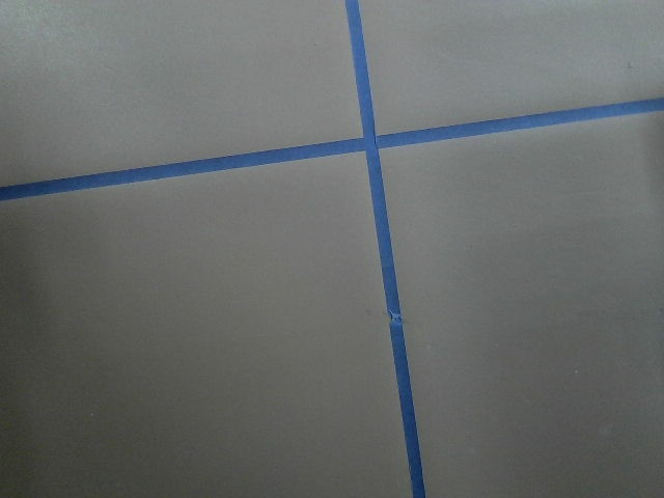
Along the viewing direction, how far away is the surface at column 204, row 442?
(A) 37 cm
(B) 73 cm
A
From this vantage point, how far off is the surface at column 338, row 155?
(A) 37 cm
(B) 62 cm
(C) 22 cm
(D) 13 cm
A
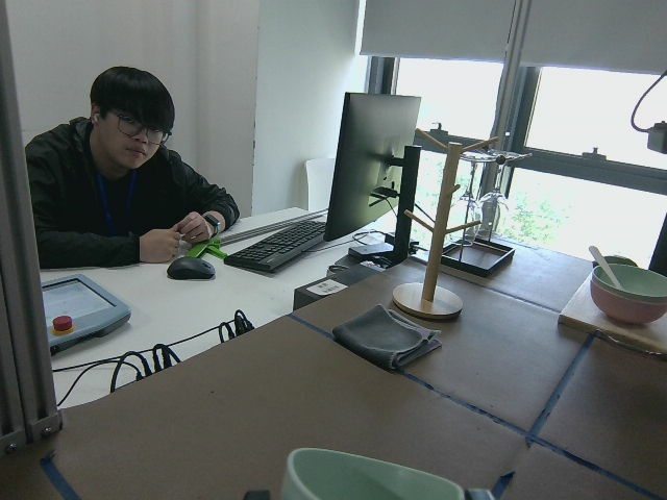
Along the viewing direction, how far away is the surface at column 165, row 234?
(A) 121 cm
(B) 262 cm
A
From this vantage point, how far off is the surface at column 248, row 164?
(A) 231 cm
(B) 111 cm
A
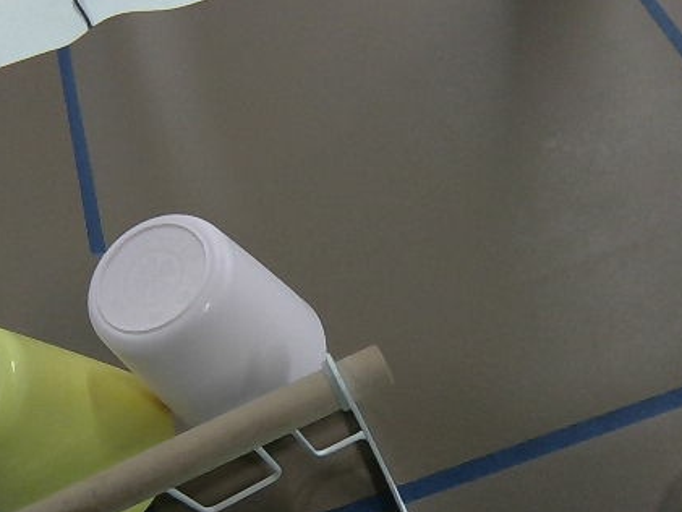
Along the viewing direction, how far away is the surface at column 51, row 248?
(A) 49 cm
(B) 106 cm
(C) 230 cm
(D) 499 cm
A
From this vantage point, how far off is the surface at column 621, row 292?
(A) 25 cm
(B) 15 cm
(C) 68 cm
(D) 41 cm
D
